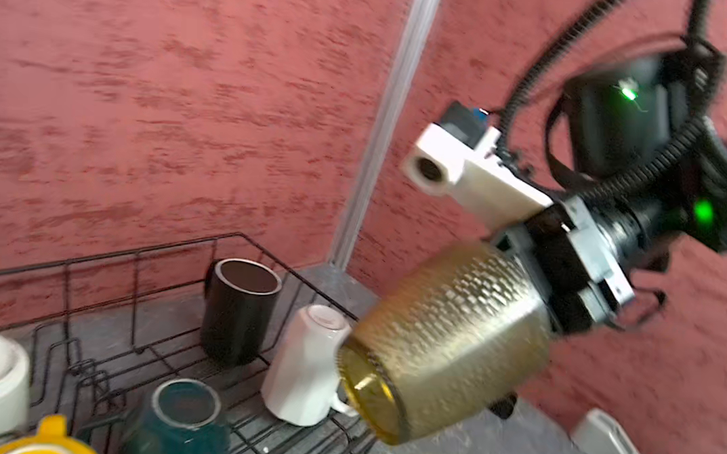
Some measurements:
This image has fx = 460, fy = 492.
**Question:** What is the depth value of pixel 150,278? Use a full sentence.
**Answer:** Pixel 150,278 lies at roughly 0.653 m from the camera.

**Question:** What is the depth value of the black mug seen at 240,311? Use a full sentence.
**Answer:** The black mug seen at 240,311 lies at roughly 0.519 m from the camera.

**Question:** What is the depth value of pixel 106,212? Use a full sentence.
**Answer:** Pixel 106,212 lies at roughly 0.560 m from the camera.

